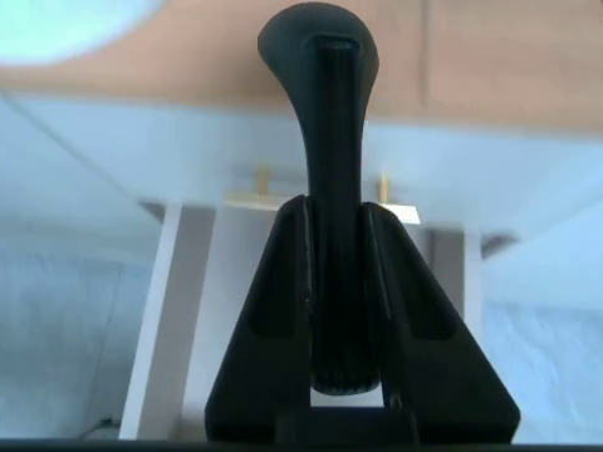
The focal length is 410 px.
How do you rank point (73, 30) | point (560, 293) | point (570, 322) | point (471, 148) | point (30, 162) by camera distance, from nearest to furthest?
point (73, 30), point (471, 148), point (30, 162), point (560, 293), point (570, 322)

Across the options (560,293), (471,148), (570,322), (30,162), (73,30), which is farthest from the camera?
(570,322)

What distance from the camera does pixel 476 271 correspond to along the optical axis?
45.6 centimetres

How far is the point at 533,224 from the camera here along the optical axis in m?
0.383

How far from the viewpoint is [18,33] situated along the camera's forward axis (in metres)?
0.183

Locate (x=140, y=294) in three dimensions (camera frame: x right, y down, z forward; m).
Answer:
(-0.372, 0.158, 0.947)

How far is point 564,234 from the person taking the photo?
15.76 inches

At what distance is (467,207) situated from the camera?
1.185 ft

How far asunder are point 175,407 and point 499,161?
463 mm

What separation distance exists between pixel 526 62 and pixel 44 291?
1065mm

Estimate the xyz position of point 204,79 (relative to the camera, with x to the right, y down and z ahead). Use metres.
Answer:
(-0.050, -0.074, 0.209)

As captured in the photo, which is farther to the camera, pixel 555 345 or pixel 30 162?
pixel 555 345

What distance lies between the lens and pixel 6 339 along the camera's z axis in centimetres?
93.9

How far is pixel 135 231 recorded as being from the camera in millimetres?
571

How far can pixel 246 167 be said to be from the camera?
1.017 ft

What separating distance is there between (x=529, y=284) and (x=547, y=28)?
20.82 inches

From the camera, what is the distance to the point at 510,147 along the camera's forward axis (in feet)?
0.823

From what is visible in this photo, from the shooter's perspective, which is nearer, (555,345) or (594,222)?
(594,222)

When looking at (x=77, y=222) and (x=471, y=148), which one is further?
(x=77, y=222)

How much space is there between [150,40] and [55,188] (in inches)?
10.91

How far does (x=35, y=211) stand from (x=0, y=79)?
1.197 feet

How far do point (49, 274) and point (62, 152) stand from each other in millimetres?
785

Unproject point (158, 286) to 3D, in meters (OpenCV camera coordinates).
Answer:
(-0.152, 0.065, 0.438)
